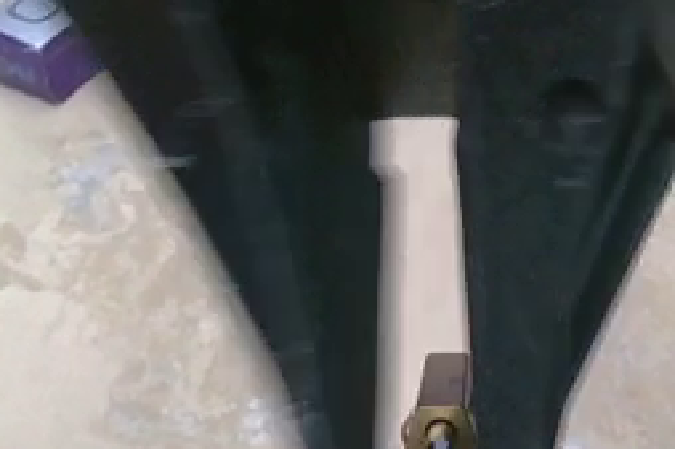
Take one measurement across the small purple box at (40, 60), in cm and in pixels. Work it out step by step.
Real size ≈ 5.9 cm
Opposite edges: (3, 4), (65, 97)
Apparent size = √((65 - 3)² + (97 - 4)²) = 112 px
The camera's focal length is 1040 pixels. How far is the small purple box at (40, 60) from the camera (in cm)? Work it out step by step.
Distance from the camera = focal length · real size / apparent size = 1040 · 5.9 / 112 = 54.8 cm
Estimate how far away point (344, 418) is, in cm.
14.8
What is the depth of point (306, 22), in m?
0.13
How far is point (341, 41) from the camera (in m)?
0.15
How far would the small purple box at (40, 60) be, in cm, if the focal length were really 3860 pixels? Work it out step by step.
Distance from the camera = focal length · real size / apparent size = 3860 · 5.9 / 112 = 203.3 cm
